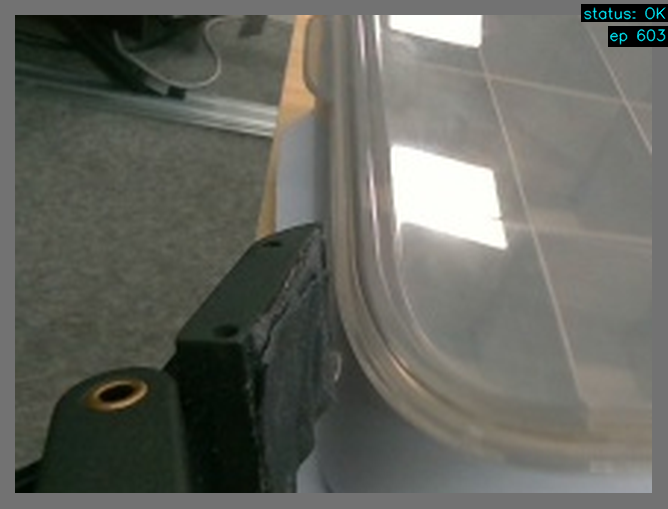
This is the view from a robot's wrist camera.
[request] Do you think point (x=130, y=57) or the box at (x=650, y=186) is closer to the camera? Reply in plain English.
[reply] Weighing point (x=130, y=57) against the box at (x=650, y=186) for camera distance, the nearer is the box at (x=650, y=186).
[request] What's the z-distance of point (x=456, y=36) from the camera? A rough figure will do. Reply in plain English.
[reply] From the viewpoint of this photo, point (x=456, y=36) is 25 cm away.
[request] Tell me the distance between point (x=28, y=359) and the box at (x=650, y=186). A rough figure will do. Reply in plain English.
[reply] The segment joining point (x=28, y=359) and the box at (x=650, y=186) has a length of 92 cm.
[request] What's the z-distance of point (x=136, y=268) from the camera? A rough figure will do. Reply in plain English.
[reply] The photo places point (x=136, y=268) at a depth of 108 cm.
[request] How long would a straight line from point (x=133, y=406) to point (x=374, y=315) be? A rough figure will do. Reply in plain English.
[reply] Straight-line distance, point (x=133, y=406) to point (x=374, y=315): 6 cm.
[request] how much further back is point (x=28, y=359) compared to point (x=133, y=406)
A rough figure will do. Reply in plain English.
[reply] The extra depth of point (x=28, y=359) over point (x=133, y=406) is 88 cm.
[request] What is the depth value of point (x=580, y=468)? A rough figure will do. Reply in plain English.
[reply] In camera coordinates, point (x=580, y=468) has a depth of 12 cm.
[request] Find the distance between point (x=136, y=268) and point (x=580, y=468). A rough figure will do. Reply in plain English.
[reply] The actual distance between point (x=136, y=268) and point (x=580, y=468) is close to 103 cm.
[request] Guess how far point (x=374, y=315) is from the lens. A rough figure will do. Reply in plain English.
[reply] Point (x=374, y=315) appears at a camera distance of 13 cm.
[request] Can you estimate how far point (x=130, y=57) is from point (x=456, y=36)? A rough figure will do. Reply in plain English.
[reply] Between point (x=456, y=36) and point (x=130, y=57), the distance is 124 cm.
